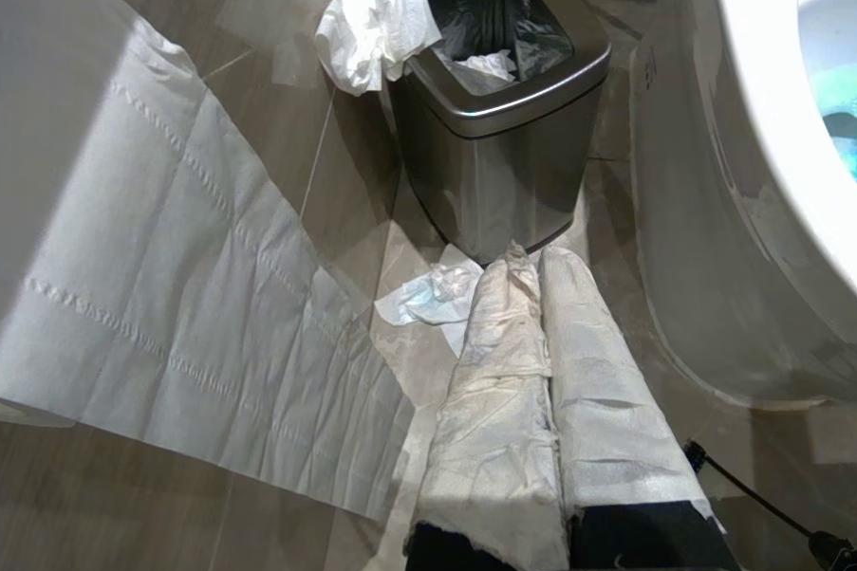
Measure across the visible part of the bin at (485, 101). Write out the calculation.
Physical size ~ 21.8 cm
Edge pixels: (393, 116), (601, 83)
Size in the image = sqrt((601 - 393)**2 + (116 - 83)**2) = 211 px
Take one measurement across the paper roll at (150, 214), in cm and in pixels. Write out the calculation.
Physical size ~ 10.5 cm
Edge pixels: (90, 424), (193, 65)
Size in the image = sqrt((193 - 90)**2 + (424 - 65)**2) = 373 px
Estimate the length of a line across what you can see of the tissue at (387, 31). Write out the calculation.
Physical size ~ 10.6 cm
Edge pixels: (318, 53), (432, 17)
Size in the image = sqrt((432 - 318)**2 + (53 - 17)**2) = 120 px
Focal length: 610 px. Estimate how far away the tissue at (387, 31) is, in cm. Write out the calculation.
Distance from the camera = focal length * physical size / size in the image = 610 * 10.6 / 120 = 53.9 cm
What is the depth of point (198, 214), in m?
0.191
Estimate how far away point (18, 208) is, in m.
0.137
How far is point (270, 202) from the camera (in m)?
0.238
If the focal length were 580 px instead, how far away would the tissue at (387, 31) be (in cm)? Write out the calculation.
Distance from the camera = focal length * physical size / size in the image = 580 * 10.6 / 120 = 51.2 cm
